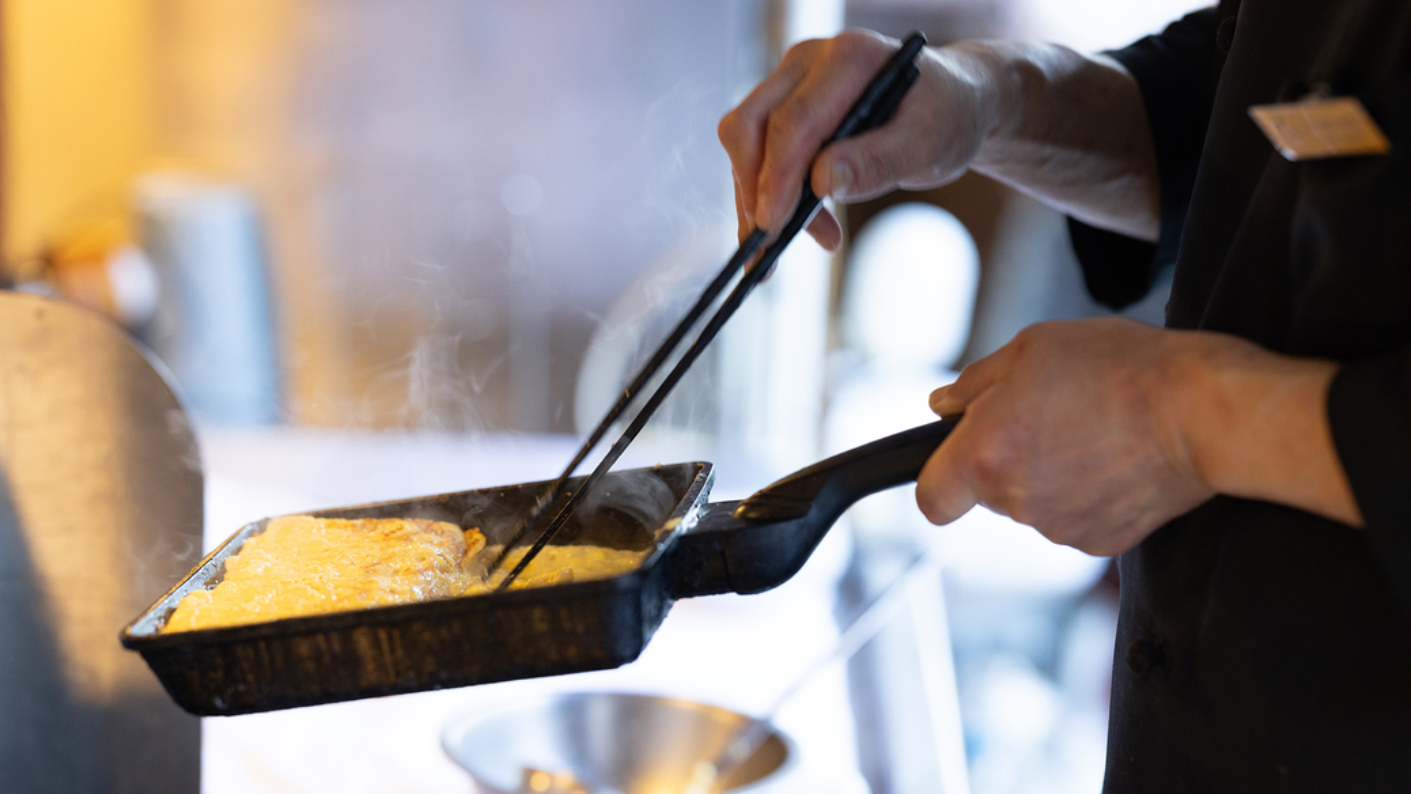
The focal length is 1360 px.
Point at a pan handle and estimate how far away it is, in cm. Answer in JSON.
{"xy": [790, 517], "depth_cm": 50.2}
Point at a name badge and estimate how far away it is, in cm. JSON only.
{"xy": [1320, 127], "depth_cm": 48.7}
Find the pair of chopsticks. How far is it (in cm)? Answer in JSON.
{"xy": [809, 204], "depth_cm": 58.9}
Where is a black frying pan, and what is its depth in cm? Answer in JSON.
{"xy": [522, 616], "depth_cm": 47.7}
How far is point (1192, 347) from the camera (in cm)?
47.1
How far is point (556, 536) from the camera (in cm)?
61.9
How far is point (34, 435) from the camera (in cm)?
61.2
